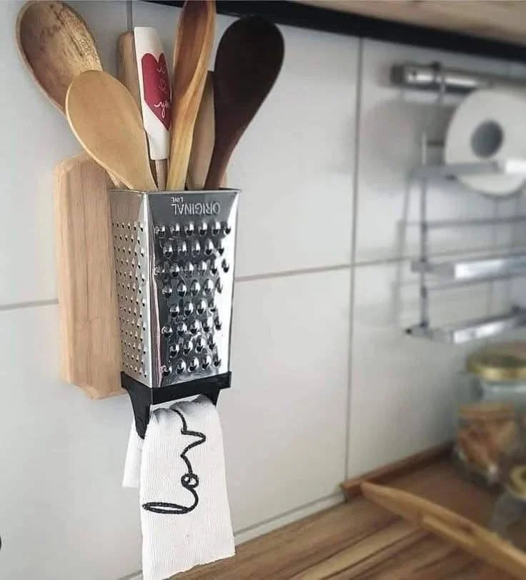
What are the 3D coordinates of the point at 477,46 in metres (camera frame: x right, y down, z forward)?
(0.30, -0.34, 0.96)

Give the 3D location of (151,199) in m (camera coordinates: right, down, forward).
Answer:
(-0.10, -0.08, 0.58)

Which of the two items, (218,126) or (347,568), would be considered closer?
(218,126)

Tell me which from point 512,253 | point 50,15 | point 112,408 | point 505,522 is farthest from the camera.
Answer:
point 512,253

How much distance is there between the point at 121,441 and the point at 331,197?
0.39 metres

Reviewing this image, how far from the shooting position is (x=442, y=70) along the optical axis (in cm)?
92

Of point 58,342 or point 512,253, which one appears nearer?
point 58,342

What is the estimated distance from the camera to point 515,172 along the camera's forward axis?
2.79 feet

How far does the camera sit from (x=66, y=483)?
2.23ft

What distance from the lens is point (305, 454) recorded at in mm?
888

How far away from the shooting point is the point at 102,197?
625 mm

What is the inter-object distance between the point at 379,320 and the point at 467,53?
15.8 inches

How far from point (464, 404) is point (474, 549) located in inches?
10.3

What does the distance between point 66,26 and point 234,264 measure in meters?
0.26

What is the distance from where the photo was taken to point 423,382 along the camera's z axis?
3.39 feet

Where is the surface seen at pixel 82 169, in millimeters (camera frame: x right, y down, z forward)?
(-164, -109, 610)

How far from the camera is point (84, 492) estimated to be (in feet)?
2.29

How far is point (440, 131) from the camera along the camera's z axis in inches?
38.7

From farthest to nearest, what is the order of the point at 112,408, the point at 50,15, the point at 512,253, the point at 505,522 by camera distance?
the point at 512,253, the point at 505,522, the point at 112,408, the point at 50,15

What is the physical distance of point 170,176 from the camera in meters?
0.62

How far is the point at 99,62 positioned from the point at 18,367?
0.29m

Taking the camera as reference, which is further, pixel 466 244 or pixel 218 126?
pixel 466 244

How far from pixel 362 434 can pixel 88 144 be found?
59 cm
